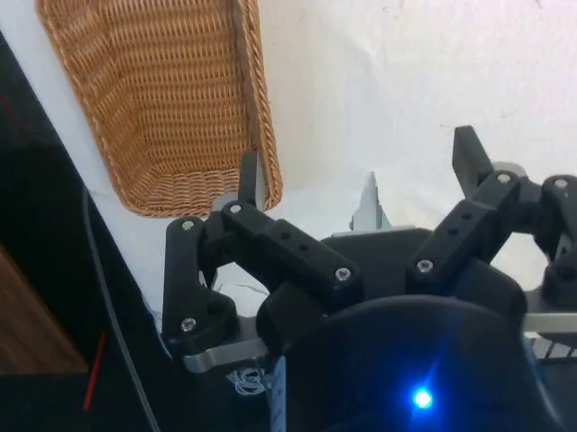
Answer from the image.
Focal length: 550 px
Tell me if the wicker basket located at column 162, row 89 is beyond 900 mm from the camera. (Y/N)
N
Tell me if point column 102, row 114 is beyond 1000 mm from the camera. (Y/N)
N
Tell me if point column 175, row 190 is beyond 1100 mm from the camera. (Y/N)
N
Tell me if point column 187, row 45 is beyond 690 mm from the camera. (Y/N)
N
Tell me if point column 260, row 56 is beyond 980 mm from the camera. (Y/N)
N
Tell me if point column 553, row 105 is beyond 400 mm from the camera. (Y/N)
Y
